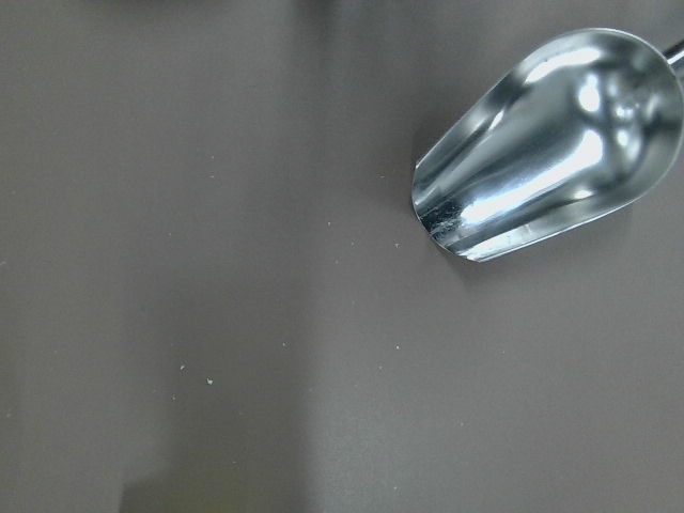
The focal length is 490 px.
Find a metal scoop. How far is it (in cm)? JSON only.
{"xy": [556, 144], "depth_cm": 28.1}
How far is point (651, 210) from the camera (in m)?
0.31
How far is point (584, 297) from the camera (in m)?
0.31
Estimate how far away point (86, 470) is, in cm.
30.8
